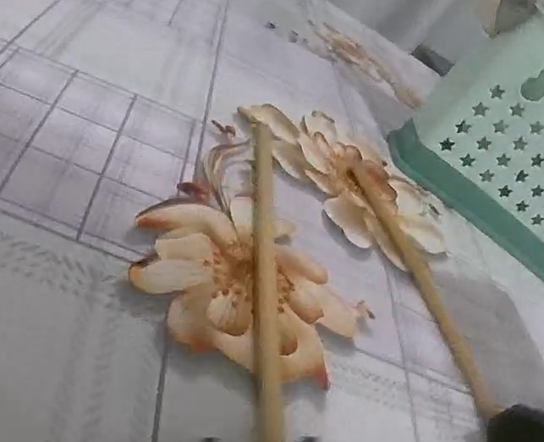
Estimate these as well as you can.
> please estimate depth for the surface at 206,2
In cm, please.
38
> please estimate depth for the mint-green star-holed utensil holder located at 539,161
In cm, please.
32
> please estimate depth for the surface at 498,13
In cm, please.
29
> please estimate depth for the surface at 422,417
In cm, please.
18
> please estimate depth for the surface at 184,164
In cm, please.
21
